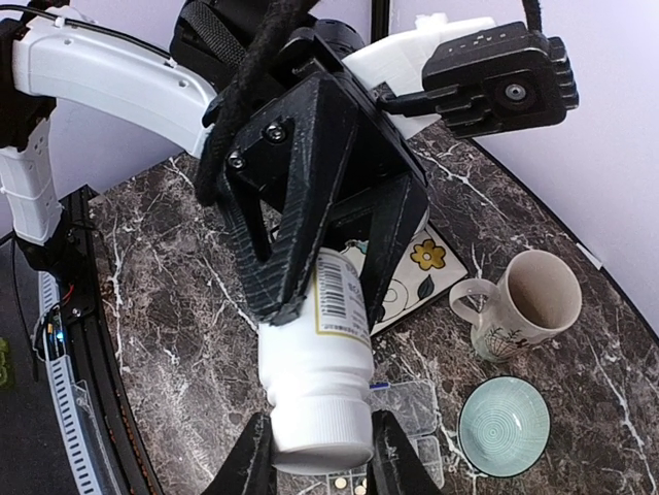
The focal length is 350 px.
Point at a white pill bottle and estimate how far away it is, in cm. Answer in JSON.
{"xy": [314, 358], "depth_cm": 9.1}
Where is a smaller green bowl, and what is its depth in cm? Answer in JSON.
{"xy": [505, 427], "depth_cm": 33.0}
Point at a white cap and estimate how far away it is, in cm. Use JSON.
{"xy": [323, 433], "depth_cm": 7.8}
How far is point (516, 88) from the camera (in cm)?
9.8
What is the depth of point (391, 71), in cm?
13.4
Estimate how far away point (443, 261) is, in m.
0.467
